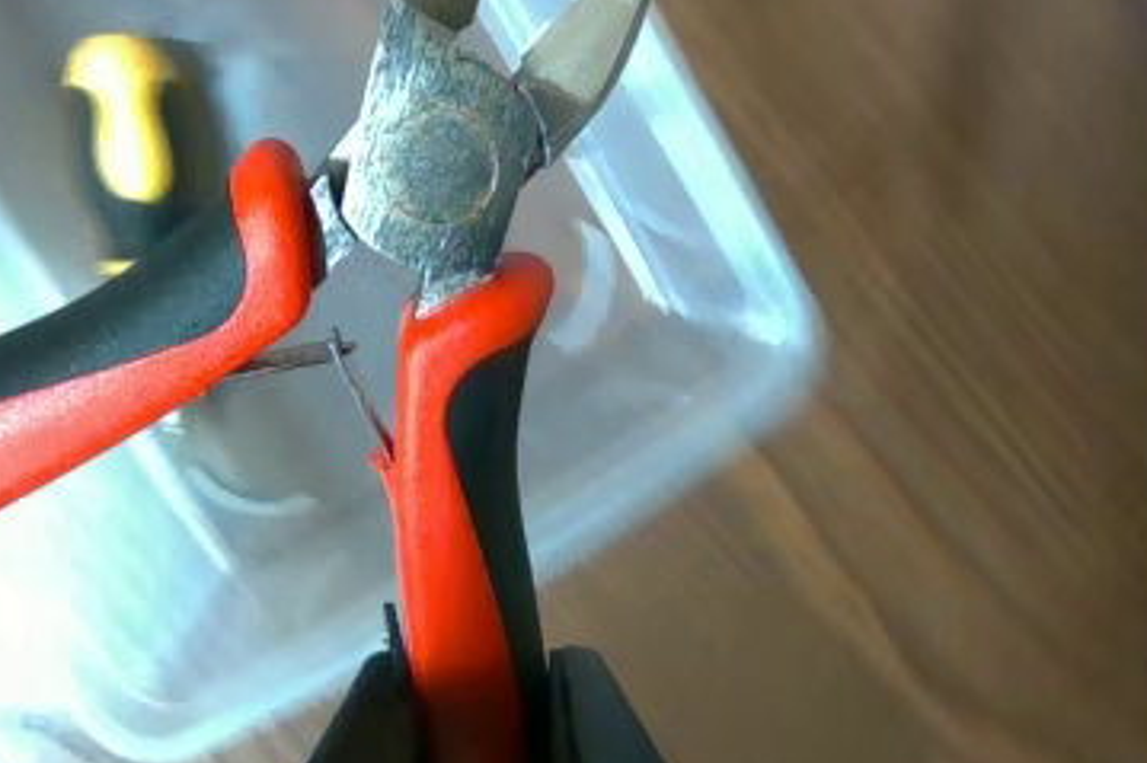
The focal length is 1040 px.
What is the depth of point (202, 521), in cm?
32.7
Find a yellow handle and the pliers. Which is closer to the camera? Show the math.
Yellow handle: pixel (119, 71), depth ≈ 29.8 cm
Pliers: pixel (27, 403), depth ≈ 8.2 cm
Depths: 8.2 < 29.8
Closer: pliers
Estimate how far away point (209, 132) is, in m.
0.315
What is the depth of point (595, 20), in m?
0.085
